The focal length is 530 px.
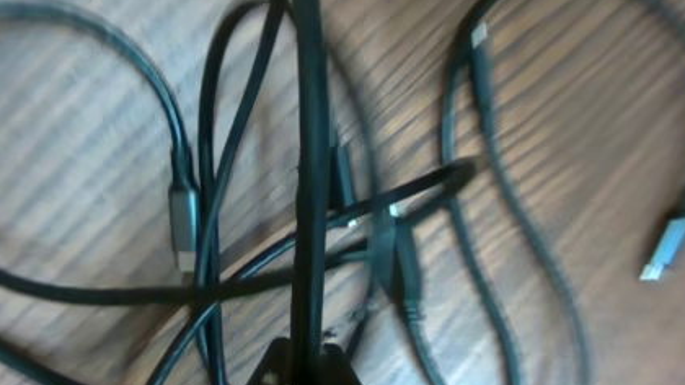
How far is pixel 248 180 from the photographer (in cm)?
19.3

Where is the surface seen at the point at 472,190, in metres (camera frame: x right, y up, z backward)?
(0.051, 0.001, -0.214)

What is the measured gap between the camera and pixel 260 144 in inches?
7.67

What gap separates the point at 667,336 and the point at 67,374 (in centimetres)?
23.9

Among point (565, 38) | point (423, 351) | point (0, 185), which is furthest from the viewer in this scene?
point (565, 38)

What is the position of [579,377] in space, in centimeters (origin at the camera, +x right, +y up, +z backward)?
(9.7, -7.6, -22.3)

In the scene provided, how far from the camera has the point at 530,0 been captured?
22.2 centimetres

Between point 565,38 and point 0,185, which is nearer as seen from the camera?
point 0,185

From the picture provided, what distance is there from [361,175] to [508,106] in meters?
0.068

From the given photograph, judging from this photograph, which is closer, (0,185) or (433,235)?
(0,185)

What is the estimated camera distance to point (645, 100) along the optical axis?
0.234m

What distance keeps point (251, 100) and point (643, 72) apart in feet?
0.555

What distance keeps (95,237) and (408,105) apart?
0.413 feet

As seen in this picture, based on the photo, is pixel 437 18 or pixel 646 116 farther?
pixel 646 116

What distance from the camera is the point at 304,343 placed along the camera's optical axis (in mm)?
89

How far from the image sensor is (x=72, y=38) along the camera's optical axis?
0.181 meters

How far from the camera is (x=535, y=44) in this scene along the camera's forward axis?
0.222 metres

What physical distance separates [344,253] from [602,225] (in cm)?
11.1

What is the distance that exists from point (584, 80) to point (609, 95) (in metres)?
0.013

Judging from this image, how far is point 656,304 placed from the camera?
0.232 meters

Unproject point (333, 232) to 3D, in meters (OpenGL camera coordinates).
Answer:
(-0.004, -0.015, -0.200)

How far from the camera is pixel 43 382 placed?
17.4 cm

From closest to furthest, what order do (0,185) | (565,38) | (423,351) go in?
(0,185), (423,351), (565,38)
